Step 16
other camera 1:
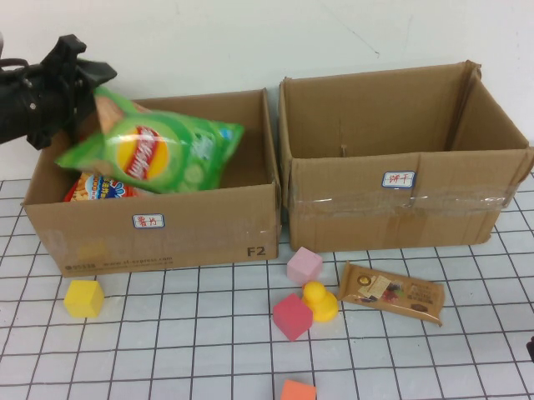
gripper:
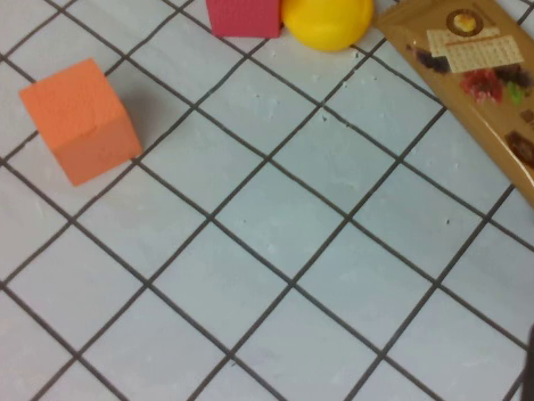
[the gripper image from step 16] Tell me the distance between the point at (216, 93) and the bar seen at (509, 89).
Best guess: 14.1 cm.

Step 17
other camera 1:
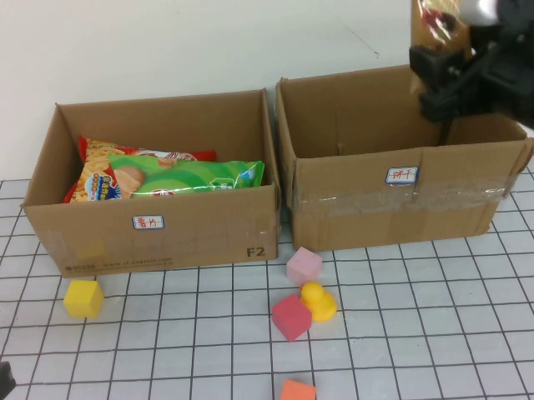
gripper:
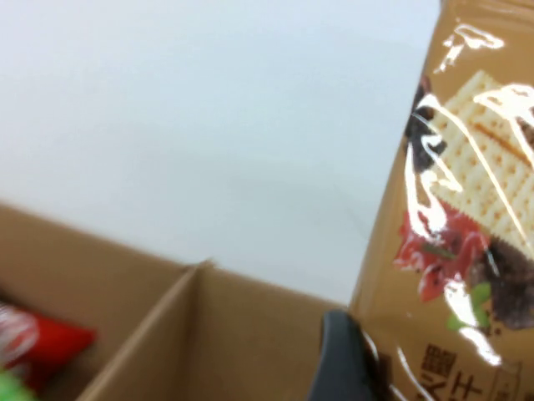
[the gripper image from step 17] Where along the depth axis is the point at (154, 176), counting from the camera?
Estimated at 41.7 cm.

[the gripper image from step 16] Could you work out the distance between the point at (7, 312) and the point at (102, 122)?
Somewhere around 8.9 cm.

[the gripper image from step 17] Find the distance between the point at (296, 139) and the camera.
It's about 36.5 cm away.

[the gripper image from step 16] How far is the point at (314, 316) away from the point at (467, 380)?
That's roughly 6.6 cm.

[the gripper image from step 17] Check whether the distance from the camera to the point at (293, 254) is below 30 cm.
No

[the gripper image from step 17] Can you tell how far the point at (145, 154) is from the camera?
About 41.1 cm.

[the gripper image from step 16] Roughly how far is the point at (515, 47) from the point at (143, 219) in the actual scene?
My estimate is 19.5 cm.

